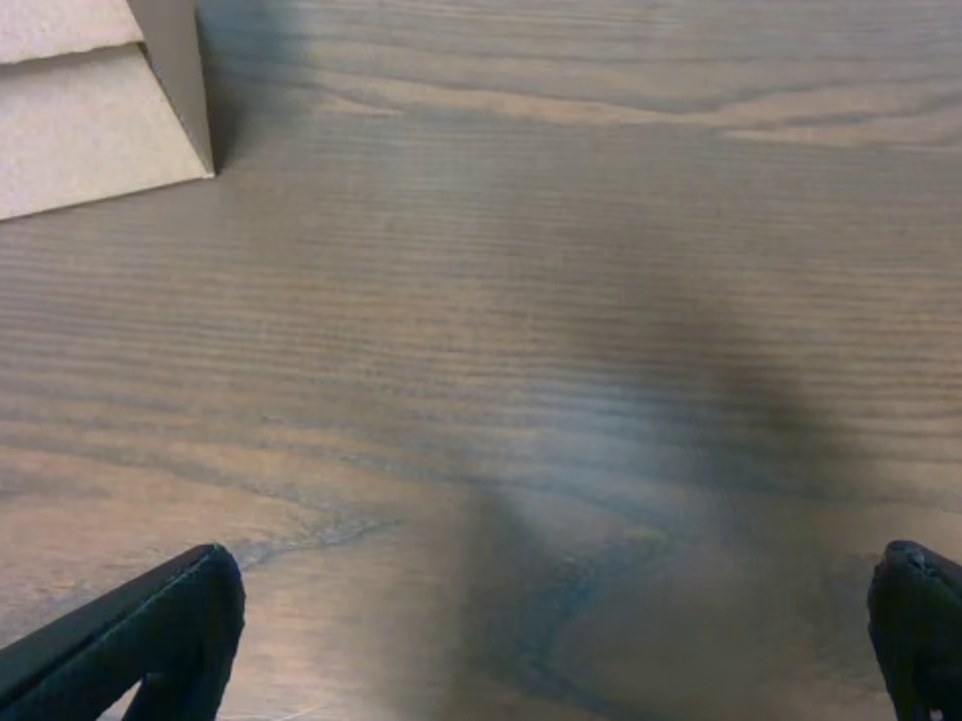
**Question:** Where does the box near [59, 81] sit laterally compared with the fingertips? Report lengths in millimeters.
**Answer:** left 163

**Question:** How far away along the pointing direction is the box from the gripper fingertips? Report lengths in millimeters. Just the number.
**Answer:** 158

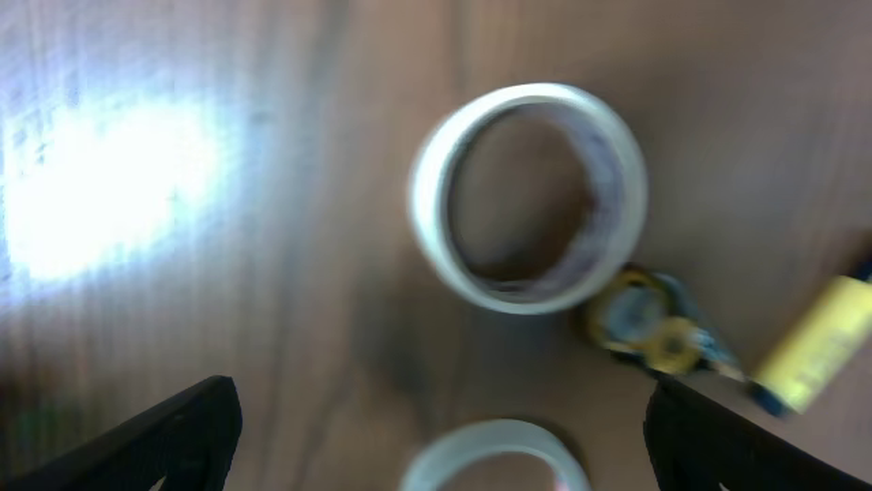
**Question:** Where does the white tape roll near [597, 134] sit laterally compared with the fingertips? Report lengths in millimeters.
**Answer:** right 65

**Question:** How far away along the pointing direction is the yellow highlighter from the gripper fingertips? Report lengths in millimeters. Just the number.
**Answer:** 111

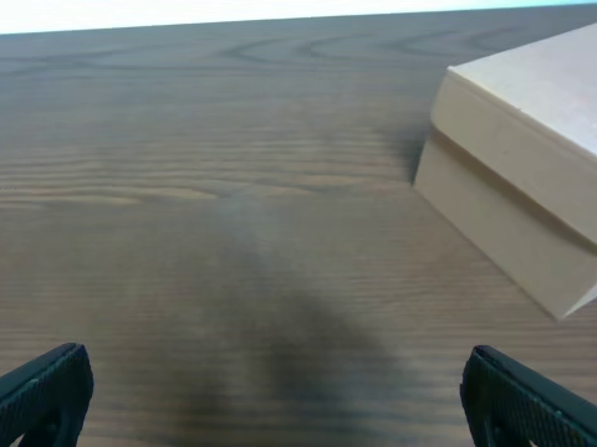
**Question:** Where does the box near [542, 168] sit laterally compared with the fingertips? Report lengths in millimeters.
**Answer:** right 138

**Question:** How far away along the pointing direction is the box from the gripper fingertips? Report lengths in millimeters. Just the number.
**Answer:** 126

